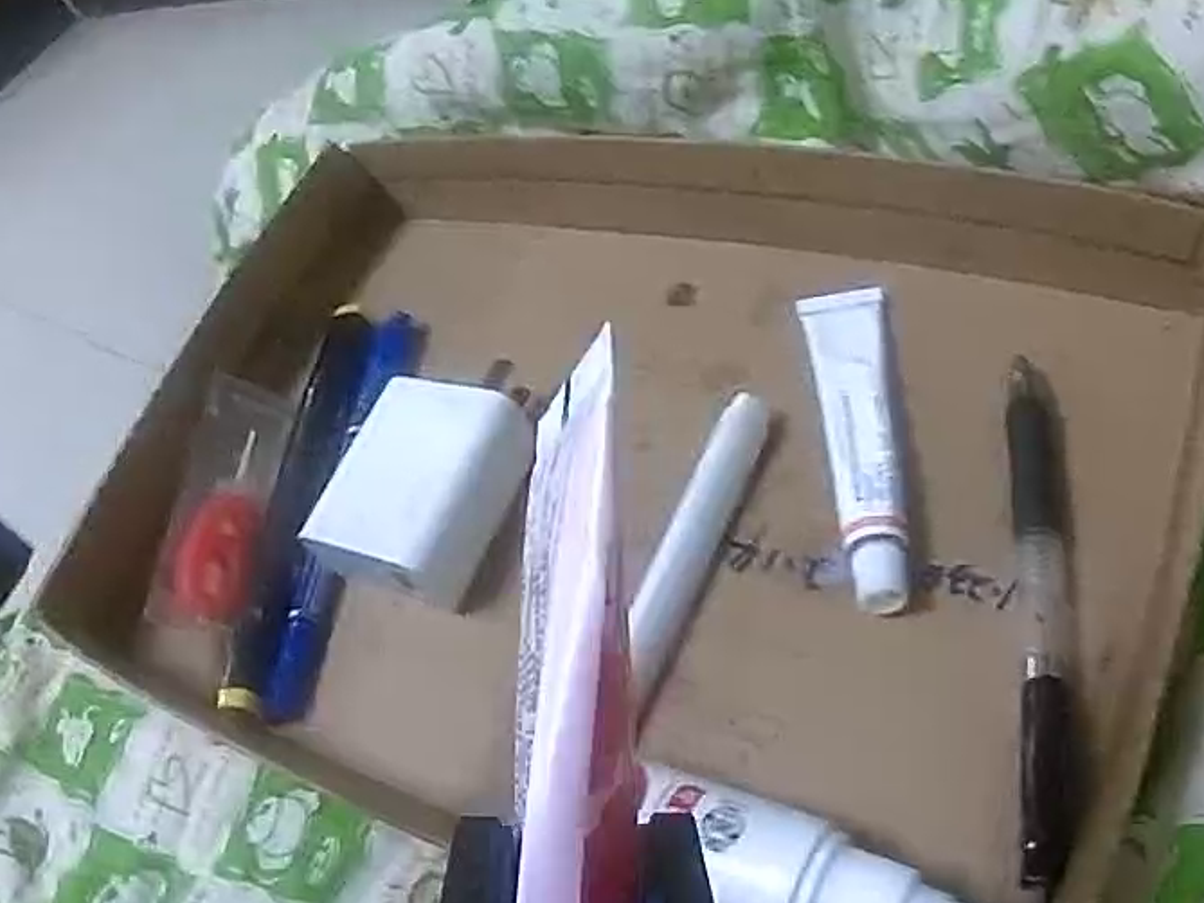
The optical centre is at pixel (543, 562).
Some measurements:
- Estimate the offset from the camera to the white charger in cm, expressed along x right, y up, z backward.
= -3.5, 2.3, -29.0
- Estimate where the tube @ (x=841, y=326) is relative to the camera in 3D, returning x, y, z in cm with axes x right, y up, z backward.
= 7.8, 6.8, -29.1
